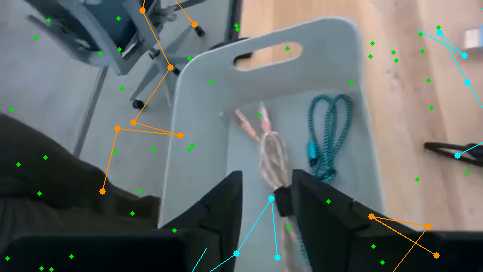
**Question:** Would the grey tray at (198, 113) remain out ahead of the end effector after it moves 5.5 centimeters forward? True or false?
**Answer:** True

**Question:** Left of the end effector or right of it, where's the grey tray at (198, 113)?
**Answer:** Left

